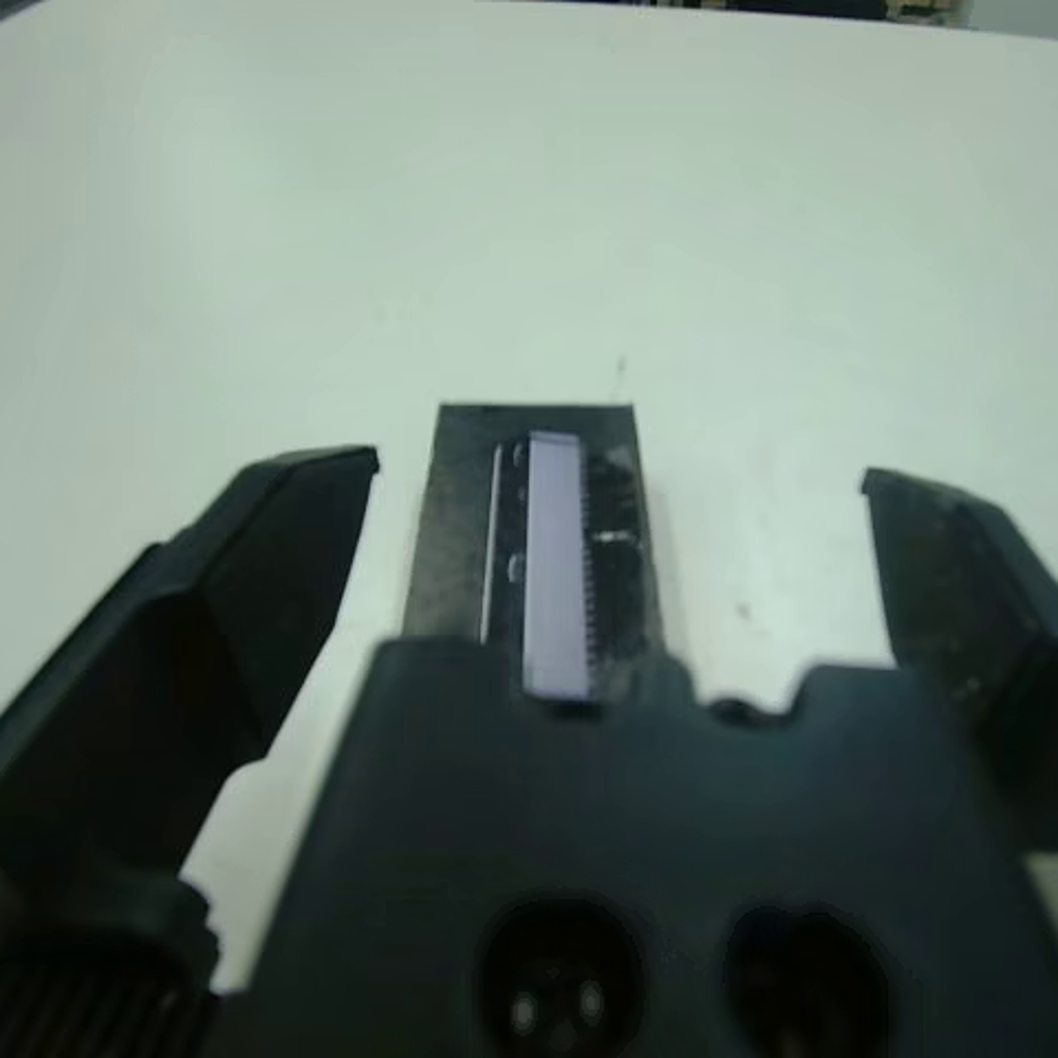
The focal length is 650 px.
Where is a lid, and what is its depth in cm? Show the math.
Position in the image: (536, 532)
Opposite edges: (416, 557), (654, 560)
Size in the image = sqrt((654 - 416)^2 + (560 - 557)^2) = 238 px
Physical size ≈ 5.1 cm
Distance = focal length * physical size / size in the image = 650 * 5.1 / 238 = 13.9 cm
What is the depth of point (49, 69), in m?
0.380
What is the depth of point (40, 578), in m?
0.159
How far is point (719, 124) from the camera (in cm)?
36.0
